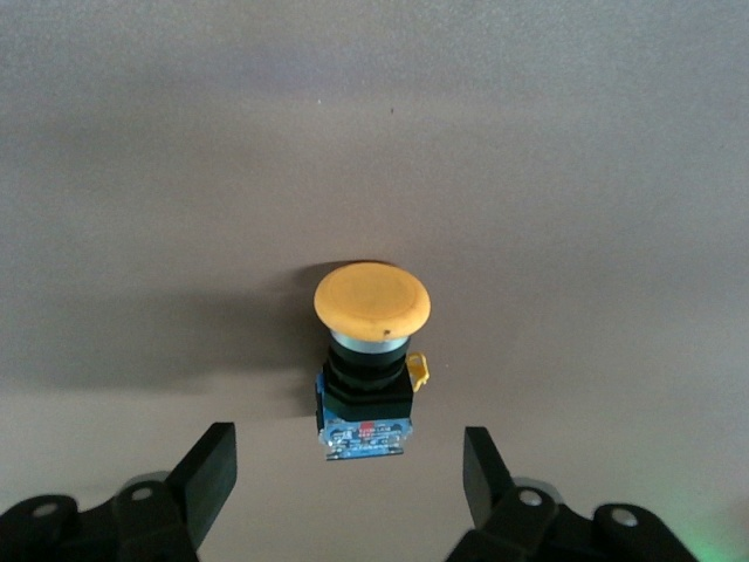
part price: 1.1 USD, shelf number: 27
**For the button at <371, 307>, what's the left/right correction for the gripper, in centimetres?**
right by 0.8 centimeters

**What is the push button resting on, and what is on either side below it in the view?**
The push button is on a plain grey surface, with a black gripper finger to each side below it.

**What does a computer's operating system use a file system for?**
It uses a file system to organise, store and find files on a drive.

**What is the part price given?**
1.1 USD

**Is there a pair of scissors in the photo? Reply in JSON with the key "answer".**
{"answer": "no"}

**Which way, up or down in the wrist camera picture, should the jaws move so they point straight at the button at <371, 307>?**
up

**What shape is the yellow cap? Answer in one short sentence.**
The yellow cap is round, like a flattened mushroom top.

**Tell me how far into the scene the button at <371, 307> sits, measured from the camera. In centimetres, please.**
approximately 14.9 centimeters

